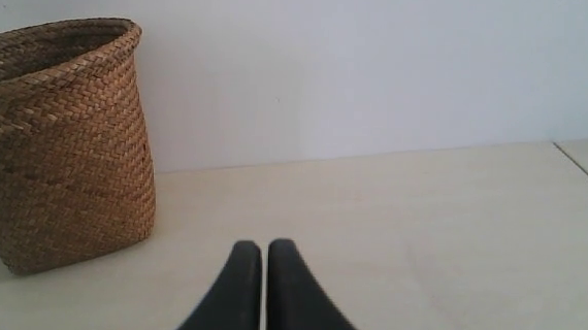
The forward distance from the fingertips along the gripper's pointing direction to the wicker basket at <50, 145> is 371 mm.
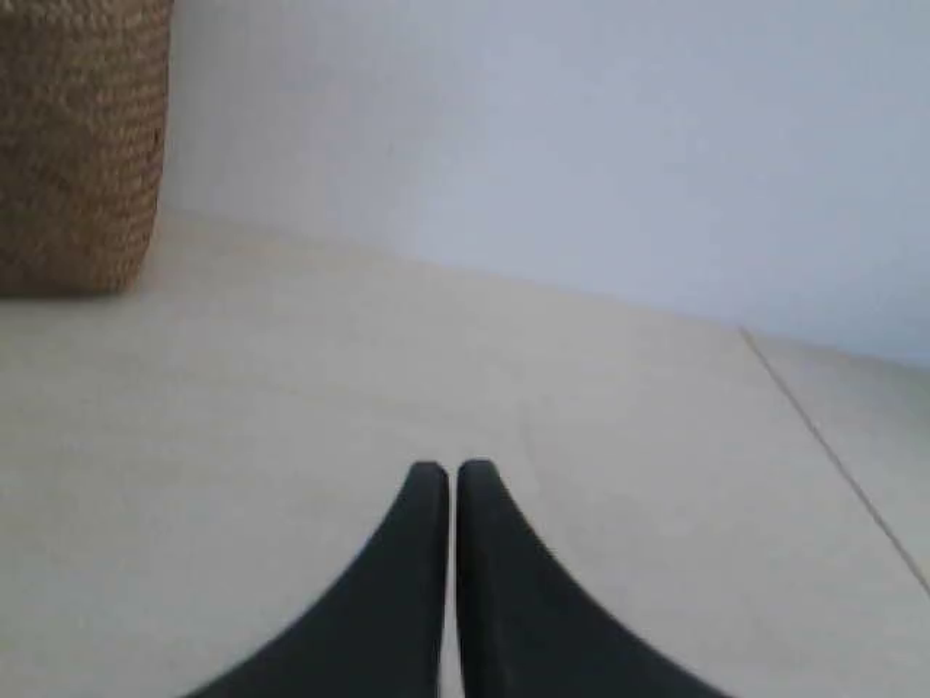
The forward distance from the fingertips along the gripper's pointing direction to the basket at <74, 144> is 360 mm.
